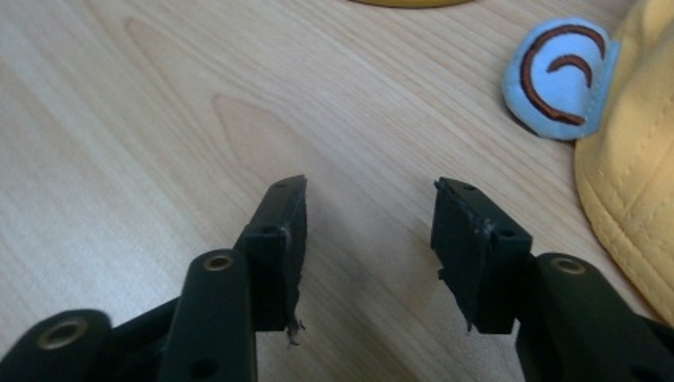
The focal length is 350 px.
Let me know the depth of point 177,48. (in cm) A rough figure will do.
Roughly 14 cm.
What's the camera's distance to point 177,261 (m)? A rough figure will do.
Roughly 0.11 m.
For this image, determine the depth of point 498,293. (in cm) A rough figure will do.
Roughly 7 cm.
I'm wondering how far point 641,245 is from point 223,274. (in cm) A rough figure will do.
Roughly 12 cm.
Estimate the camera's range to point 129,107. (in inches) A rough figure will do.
Roughly 5 in.
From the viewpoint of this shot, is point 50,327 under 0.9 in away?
Nope.
